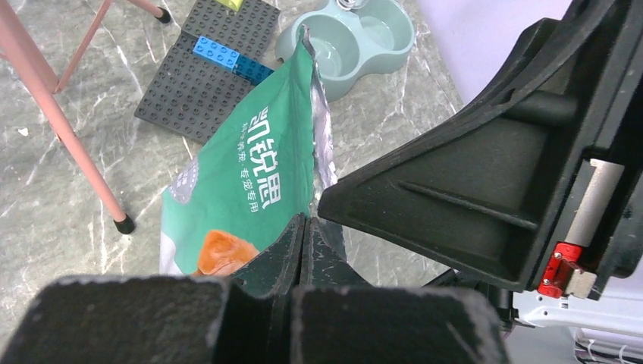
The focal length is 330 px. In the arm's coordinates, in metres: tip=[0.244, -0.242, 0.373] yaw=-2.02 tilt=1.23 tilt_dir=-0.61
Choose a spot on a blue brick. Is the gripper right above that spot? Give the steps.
Blue brick: pixel (217, 53)
Going straight down, the gripper lands at: (211, 266)
Error right in the picture ≈ -0.030 m
Error up in the picture ≈ 0.318 m
Picture right, in the arm's axes = (cos(yaw), sin(yaw)) = (cos(-2.02), sin(-2.02)) = (-0.434, -0.901)
Picture up, in the arm's axes = (-sin(yaw), cos(yaw)) = (0.901, -0.434)
Move = error right × picture right + error up × picture up = -0.030 × (-0.434, -0.901) + 0.318 × (0.901, -0.434) = (0.300, -0.111) m
Goal = tip + move = (0.244, -0.242) + (0.300, -0.111) = (0.544, -0.353) m
Length of the move = √(0.300² + (-0.111)²) = 0.320 m
Lined up (within 0.02 m)? 0.320 ≥ 0.02, so no
